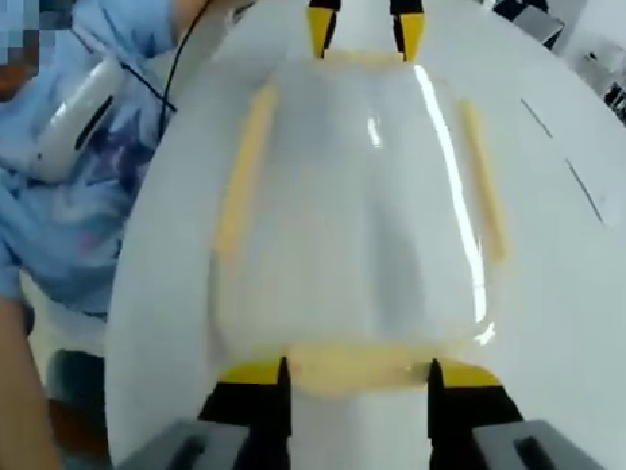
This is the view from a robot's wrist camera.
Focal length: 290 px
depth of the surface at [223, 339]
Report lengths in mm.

The range from the camera to the surface at [223, 339] is 183 mm.

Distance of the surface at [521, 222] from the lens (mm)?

The camera is separated from the surface at [521, 222] by 233 mm.

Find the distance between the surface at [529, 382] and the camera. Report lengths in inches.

The surface at [529, 382] has a depth from the camera of 6.0 in.

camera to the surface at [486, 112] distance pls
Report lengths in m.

The surface at [486, 112] lies at roughly 0.335 m from the camera.

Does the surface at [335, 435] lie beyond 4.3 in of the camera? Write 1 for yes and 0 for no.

1

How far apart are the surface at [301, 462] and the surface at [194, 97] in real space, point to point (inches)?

The surface at [194, 97] lies at a distance from the surface at [301, 462] of about 16.3 in.

